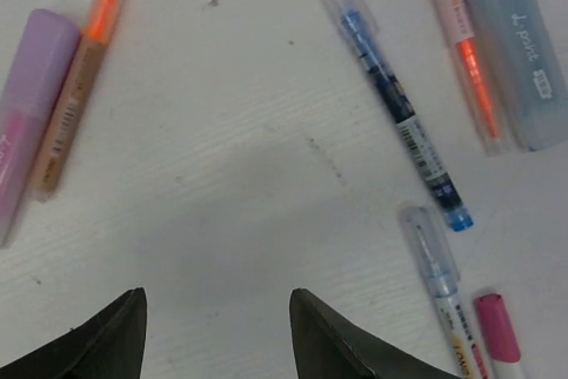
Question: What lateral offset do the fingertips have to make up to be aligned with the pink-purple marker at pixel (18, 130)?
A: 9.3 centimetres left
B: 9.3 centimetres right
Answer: A: 9.3 centimetres left

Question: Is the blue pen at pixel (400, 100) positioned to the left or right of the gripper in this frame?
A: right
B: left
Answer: A: right

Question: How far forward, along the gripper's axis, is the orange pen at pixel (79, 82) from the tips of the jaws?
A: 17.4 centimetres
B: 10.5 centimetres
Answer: B: 10.5 centimetres

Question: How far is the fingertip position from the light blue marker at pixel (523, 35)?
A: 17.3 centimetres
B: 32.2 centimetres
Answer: A: 17.3 centimetres

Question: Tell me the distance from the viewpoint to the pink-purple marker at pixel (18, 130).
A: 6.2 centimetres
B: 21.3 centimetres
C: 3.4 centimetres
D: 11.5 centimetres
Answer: B: 21.3 centimetres

